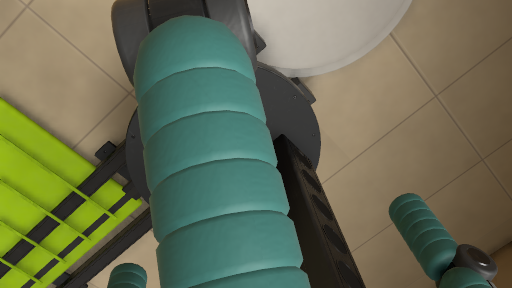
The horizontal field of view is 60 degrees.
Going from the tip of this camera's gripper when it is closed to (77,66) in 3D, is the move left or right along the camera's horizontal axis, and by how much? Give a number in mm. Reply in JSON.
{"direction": "left", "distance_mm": 441}

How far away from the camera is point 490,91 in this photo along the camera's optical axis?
126.6 cm

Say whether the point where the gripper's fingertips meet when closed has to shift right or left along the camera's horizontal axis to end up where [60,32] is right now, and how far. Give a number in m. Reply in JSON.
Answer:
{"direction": "left", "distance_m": 0.464}

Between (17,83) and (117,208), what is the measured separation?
42.9cm

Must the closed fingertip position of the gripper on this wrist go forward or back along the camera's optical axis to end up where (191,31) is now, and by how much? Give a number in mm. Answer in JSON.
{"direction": "back", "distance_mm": 122}

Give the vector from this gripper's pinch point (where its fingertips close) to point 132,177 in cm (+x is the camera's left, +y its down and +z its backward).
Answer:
(27.1, 6.3, -80.2)

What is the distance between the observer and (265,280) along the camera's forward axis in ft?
0.137

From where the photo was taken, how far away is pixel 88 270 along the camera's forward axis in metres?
1.363

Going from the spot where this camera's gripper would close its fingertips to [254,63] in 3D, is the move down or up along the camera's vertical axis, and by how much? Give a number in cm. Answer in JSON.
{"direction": "up", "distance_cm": 2.3}

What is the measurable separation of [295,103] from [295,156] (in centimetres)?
11.5

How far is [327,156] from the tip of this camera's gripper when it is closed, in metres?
1.154

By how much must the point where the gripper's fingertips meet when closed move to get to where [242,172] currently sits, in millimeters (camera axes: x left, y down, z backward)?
(-1, -9, 129)

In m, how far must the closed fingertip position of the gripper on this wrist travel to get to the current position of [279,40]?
0.966

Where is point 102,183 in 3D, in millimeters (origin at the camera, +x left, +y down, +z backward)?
(425, 109, -1219)

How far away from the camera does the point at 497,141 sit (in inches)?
53.34

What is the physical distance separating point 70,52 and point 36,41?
0.079 meters

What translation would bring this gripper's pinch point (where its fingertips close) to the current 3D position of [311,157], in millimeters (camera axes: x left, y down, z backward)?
(-130, 19, -831)

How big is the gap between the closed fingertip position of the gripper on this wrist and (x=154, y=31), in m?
0.124

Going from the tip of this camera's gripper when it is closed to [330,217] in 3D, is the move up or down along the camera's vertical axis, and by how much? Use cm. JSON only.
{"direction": "down", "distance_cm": 12.1}

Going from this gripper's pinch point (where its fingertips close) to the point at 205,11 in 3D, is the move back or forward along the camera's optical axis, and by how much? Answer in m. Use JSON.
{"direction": "back", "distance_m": 0.117}
